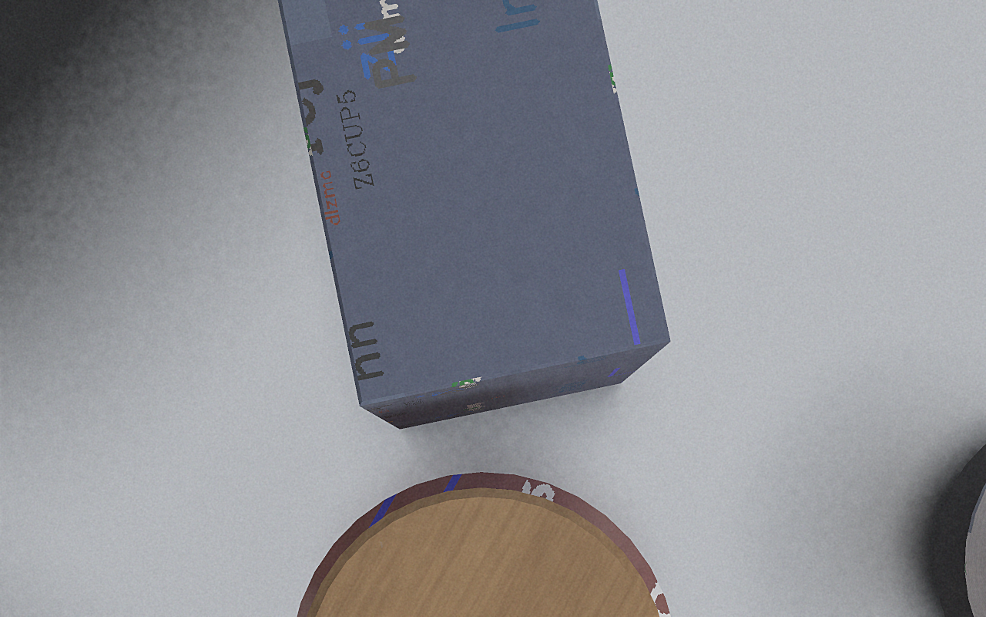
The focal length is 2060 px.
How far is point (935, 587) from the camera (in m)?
0.59
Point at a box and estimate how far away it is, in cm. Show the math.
Position in the image: (474, 200)
Edge pixels: (322, 218), (630, 155)
Span in the image = √((630 - 322)² + (218 - 155)²) = 314 px
Actual span ≈ 6.5 cm
Distance from the camera = focal length × actual span / span in the image = 2060 × 6.5 / 314 = 42.6 cm
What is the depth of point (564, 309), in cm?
42.5
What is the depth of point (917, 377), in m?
0.60
